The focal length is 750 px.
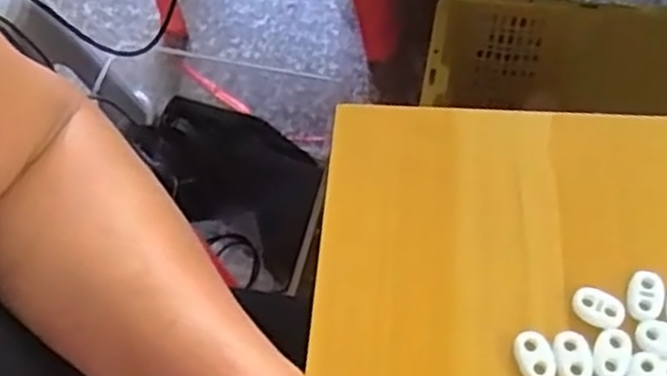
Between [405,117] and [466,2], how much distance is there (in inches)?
17.75

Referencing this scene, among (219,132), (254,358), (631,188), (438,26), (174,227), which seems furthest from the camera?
(219,132)

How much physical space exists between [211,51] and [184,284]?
0.795m

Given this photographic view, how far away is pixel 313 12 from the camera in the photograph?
1081 millimetres

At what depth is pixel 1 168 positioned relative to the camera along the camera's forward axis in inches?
11.97

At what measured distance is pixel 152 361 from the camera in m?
0.300

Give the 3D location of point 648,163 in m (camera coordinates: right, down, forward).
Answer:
(0.159, -0.012, 0.369)

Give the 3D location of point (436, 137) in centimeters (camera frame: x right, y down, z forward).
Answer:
(5.3, -2.6, 38.4)

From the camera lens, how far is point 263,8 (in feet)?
3.583

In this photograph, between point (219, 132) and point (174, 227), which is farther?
point (219, 132)

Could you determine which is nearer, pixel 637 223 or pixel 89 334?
pixel 89 334

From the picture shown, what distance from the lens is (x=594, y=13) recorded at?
75.0 centimetres

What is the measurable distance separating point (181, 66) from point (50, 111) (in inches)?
28.53

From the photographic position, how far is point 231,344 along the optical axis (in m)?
0.293

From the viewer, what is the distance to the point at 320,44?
1.049 metres

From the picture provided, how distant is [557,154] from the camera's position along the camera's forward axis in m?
0.377

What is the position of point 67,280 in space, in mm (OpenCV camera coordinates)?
(-105, 36, 306)

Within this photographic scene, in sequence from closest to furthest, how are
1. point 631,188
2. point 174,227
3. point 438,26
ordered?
1. point 174,227
2. point 631,188
3. point 438,26

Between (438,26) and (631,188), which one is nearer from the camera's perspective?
(631,188)

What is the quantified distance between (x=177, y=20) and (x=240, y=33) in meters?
0.089

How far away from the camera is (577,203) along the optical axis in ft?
1.245

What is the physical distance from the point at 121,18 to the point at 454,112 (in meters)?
0.856
